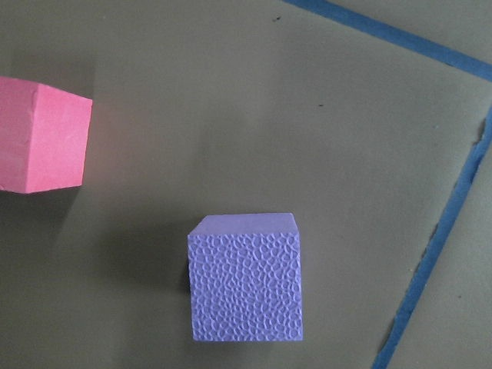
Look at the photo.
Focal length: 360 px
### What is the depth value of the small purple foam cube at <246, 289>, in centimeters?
Approximately 19.7 centimeters.

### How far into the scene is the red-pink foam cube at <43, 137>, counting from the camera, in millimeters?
Approximately 205 millimeters.

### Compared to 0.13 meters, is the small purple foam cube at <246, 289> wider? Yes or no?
No.

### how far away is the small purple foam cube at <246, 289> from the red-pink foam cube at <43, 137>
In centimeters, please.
Approximately 14.5 centimeters.

